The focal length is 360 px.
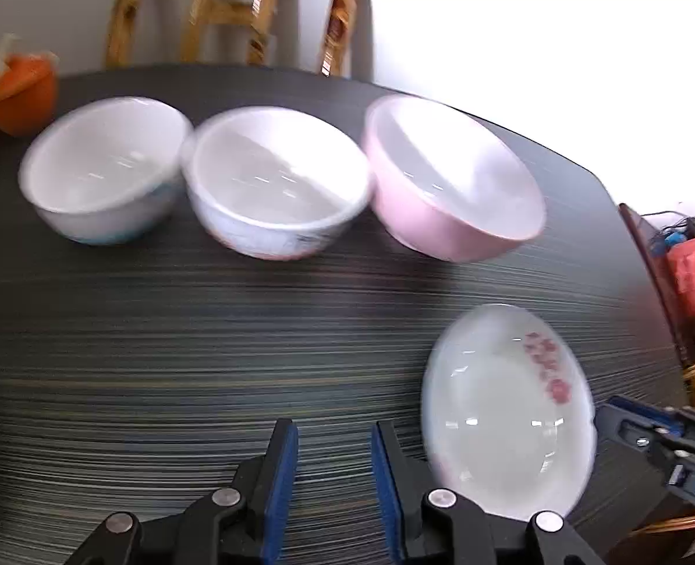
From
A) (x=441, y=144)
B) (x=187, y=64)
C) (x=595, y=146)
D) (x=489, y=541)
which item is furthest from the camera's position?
(x=595, y=146)

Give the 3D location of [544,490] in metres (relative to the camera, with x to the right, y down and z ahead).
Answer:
(0.156, 0.153, 0.211)

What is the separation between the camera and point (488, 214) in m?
0.289

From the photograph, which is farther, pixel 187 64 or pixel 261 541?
pixel 187 64

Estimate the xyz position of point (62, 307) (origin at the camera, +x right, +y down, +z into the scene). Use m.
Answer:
(-0.187, 0.009, 0.181)

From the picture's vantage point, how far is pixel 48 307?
17.7 centimetres

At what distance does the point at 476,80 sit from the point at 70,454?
0.767m

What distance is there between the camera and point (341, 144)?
240mm

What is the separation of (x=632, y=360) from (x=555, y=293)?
0.172m

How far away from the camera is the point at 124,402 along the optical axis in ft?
0.556

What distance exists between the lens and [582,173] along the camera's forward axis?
22.02 inches

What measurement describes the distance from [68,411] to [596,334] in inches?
19.37

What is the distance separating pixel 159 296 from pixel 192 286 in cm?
2.4

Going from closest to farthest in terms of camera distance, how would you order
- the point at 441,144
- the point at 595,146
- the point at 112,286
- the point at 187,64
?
1. the point at 112,286
2. the point at 441,144
3. the point at 187,64
4. the point at 595,146

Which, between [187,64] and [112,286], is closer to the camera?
[112,286]

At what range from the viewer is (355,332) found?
9.43 inches

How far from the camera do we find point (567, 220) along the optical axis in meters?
0.431

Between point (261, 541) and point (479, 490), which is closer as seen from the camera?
point (261, 541)

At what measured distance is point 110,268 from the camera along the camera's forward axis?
8.09 inches

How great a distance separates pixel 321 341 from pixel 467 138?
0.214 m

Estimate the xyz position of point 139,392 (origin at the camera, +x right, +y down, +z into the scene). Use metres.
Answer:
(-0.122, 0.061, 0.176)

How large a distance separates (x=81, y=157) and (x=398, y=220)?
236mm

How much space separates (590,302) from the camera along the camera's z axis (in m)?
0.361
